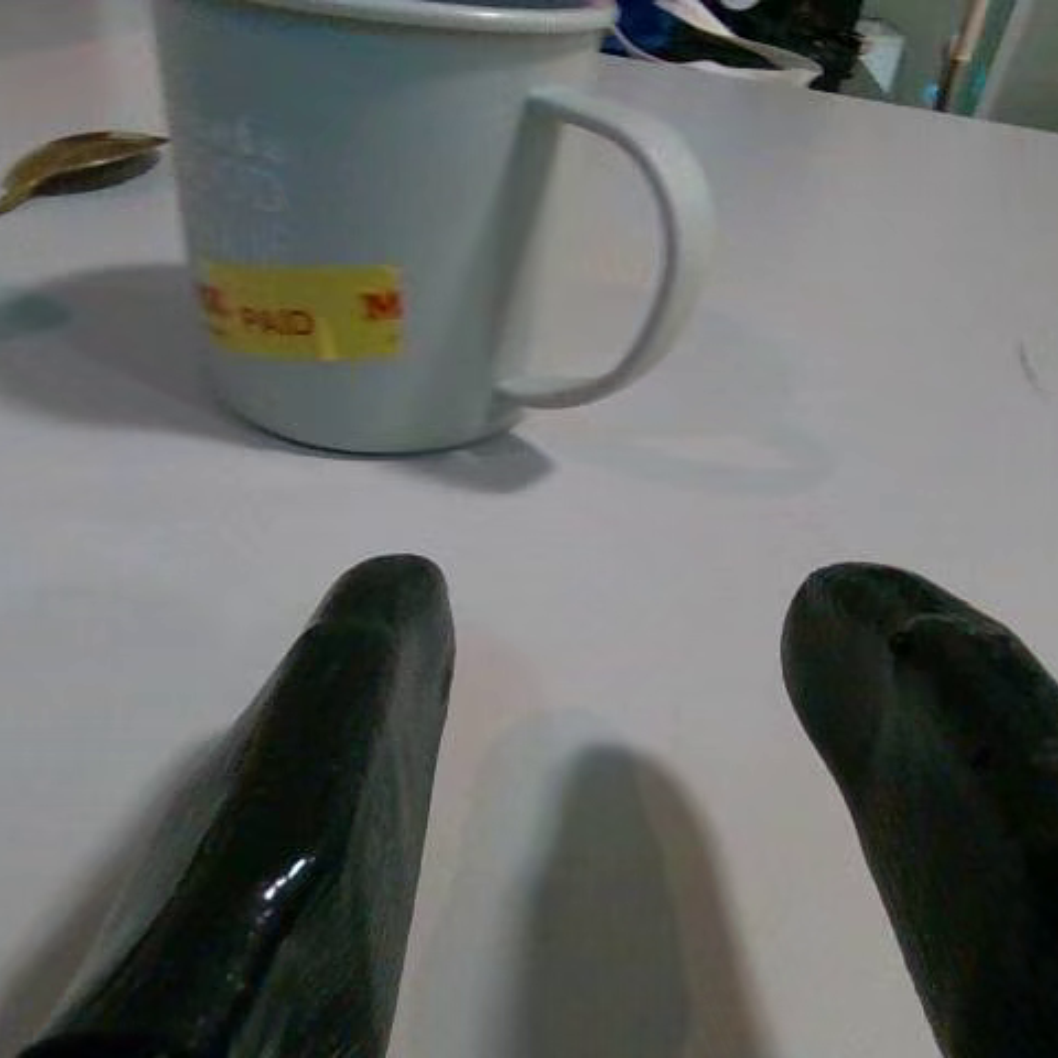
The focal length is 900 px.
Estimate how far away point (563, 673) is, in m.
0.134
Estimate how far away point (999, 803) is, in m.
0.064
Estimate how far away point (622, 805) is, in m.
0.117
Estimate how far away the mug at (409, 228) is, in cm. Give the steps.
Actual span ≈ 9.2 cm
Opposite edges: (184, 228), (713, 228)
Span in pixels = 713 - 184 = 529 px
Distance from the camera = focal length × actual span / span in pixels = 900 × 9.2 / 529 = 15.7 cm
